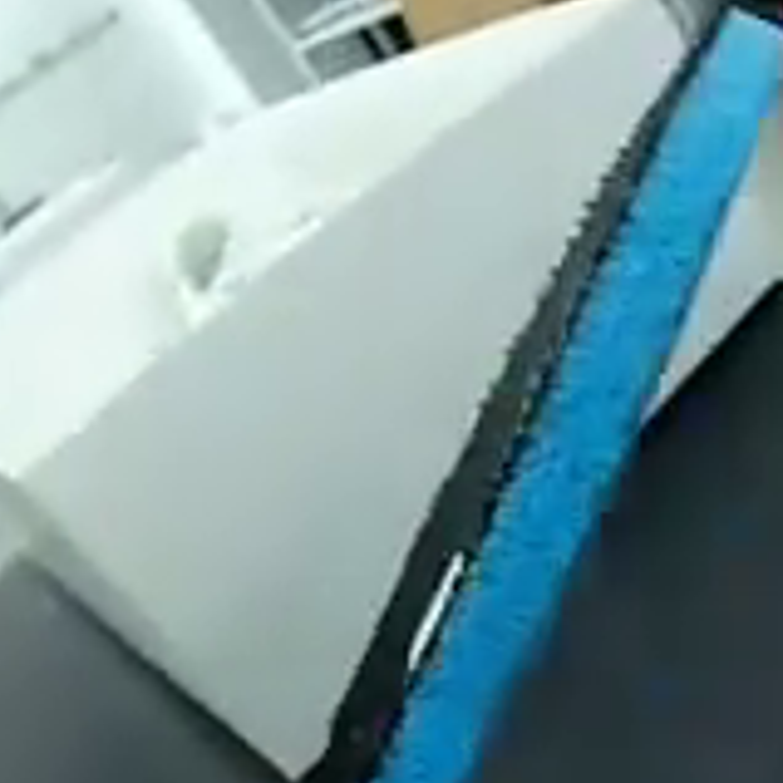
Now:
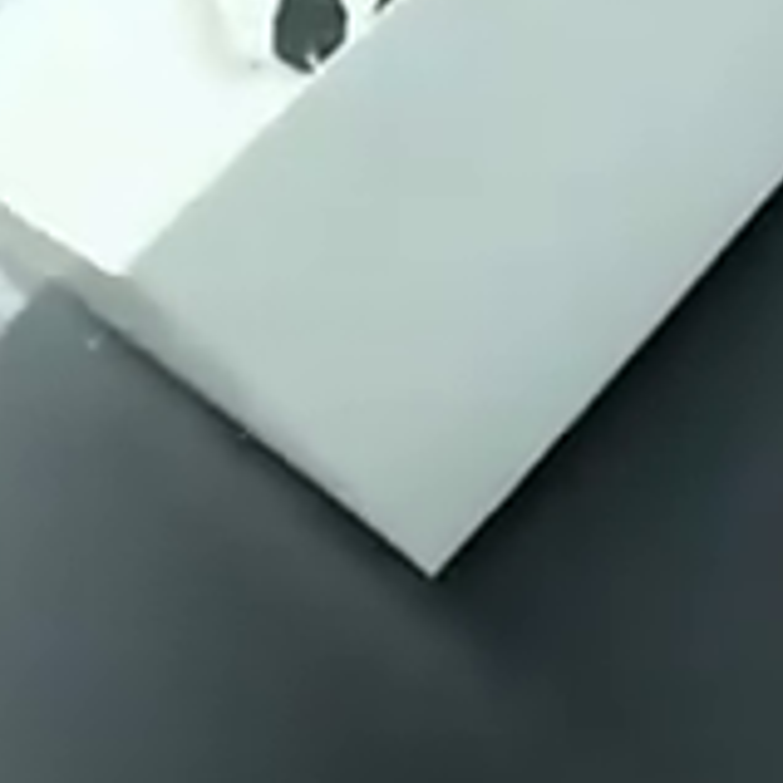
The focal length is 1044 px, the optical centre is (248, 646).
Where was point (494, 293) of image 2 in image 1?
[349, 521]
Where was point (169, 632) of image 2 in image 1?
out of view
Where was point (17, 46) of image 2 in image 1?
[10, 330]
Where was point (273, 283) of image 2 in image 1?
[147, 495]
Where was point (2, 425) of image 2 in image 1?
out of view
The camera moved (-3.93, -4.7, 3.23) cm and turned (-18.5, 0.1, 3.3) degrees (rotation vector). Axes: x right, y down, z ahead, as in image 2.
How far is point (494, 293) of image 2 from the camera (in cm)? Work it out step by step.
In image 1: (349, 521)
Lens distortion: too large to triangulate
Depth ≈ 26.0 cm
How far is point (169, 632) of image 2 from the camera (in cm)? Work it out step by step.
In image 1: out of view, so can't triangulate
Depth ≈ 37.3 cm
